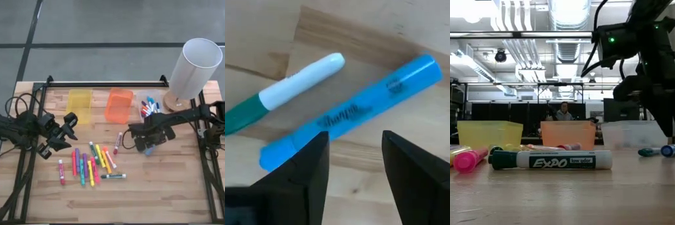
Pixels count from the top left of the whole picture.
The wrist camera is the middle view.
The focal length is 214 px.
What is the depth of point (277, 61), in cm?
11.7
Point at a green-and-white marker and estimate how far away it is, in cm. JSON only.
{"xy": [278, 97], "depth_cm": 11.6}
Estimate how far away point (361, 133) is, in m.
0.146
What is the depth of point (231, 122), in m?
0.120
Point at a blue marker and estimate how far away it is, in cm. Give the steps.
Pixel: (354, 114)
Opposite edges: (259, 165), (438, 64)
Span in pixels = sqrt((438 - 259)^2 + (165 - 64)^2) = 206 px
Physical span: about 11.9 cm
Depth = focal length * physical span / span in pixels = 214 * 11.9 / 206 = 12.4 cm
